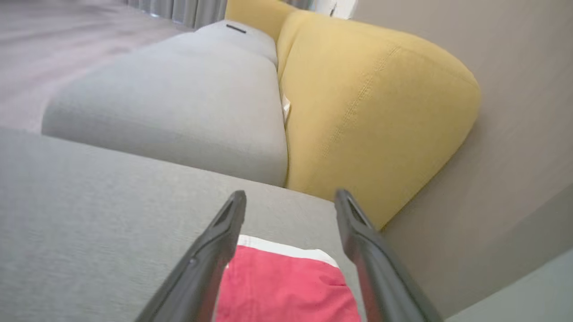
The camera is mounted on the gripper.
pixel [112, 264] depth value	20.6 centimeters
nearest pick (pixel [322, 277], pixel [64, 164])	pixel [322, 277]
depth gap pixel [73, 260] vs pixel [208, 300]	12.9 centimeters
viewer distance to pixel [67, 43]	136.0 centimeters
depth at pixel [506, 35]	45.0 centimeters
